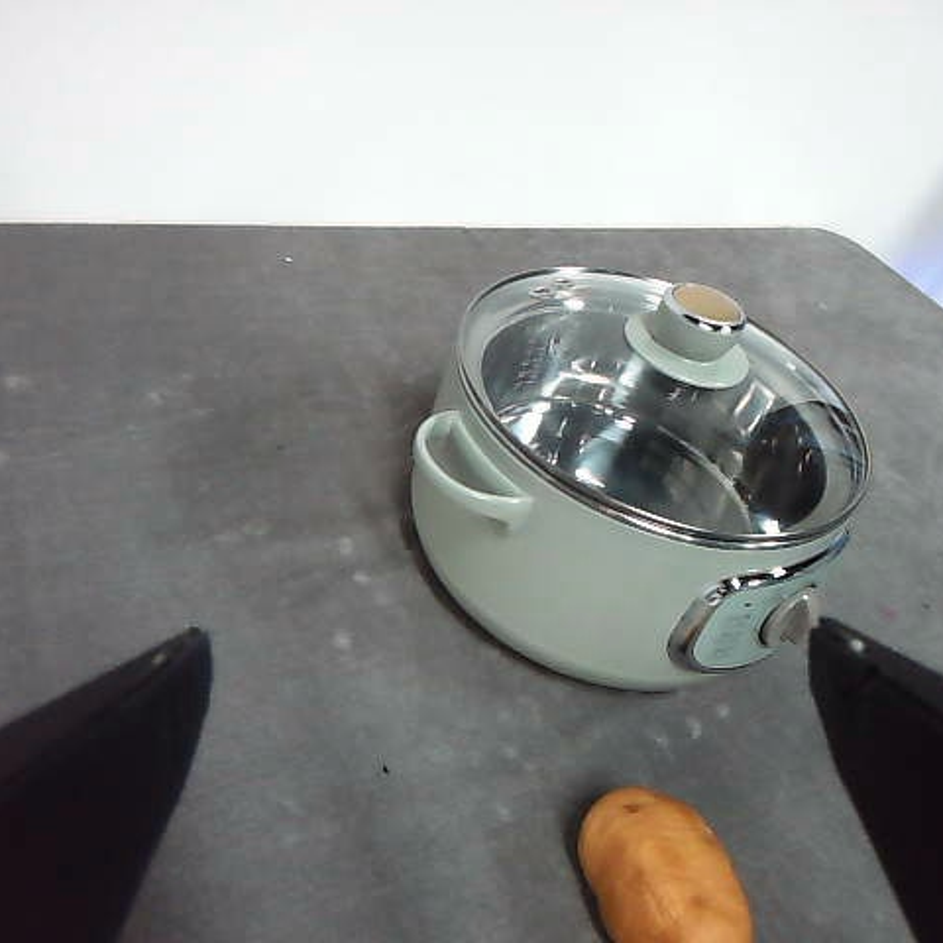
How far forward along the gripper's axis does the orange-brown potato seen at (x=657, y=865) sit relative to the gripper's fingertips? Looks like 7 in.
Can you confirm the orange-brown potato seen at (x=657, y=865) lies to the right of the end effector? yes
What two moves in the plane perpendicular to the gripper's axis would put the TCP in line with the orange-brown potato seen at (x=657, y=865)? The gripper should go 2 in right and 8 in down.
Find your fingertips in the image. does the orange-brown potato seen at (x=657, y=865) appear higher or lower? The orange-brown potato seen at (x=657, y=865) is lower in the image.
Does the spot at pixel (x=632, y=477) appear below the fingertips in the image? No.
